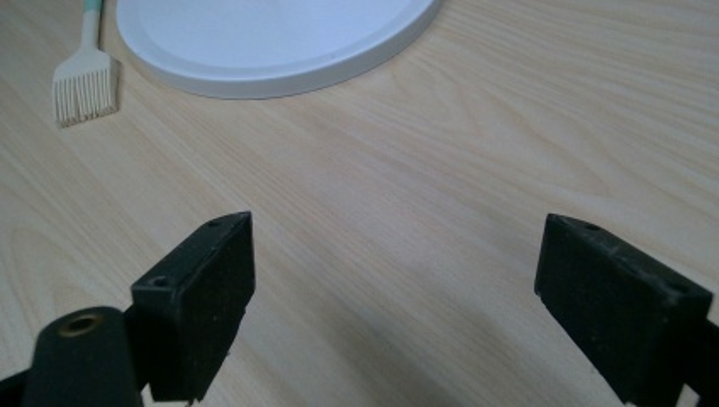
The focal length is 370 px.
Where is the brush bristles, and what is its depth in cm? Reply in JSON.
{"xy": [83, 90], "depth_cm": 19.2}
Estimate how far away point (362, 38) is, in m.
0.189
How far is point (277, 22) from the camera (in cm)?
20.1
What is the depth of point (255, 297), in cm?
13.5
